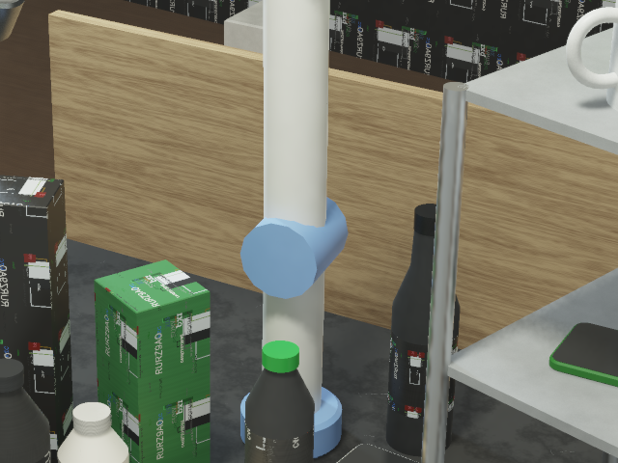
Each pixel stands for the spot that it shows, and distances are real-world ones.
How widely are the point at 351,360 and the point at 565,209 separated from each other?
0.28 meters

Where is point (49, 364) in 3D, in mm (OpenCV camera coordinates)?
(-212, 108, 1460)

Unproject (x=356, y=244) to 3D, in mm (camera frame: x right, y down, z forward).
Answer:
(53, 14, 1983)

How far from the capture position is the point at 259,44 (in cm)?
373.4

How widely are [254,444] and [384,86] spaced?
1.830 ft

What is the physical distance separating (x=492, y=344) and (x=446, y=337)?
0.191 ft

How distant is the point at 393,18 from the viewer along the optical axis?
474.3cm

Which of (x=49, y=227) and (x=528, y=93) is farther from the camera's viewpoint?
(x=49, y=227)

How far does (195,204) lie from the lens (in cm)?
207.4

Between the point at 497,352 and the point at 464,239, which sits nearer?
the point at 497,352

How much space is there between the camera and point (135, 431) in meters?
1.49

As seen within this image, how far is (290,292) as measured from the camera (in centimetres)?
152.9

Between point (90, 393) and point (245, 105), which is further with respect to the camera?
point (245, 105)

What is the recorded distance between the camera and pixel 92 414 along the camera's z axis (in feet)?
4.68

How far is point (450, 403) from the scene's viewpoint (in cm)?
160.5

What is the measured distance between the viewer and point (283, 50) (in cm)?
145.0

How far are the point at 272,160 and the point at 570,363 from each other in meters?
0.33
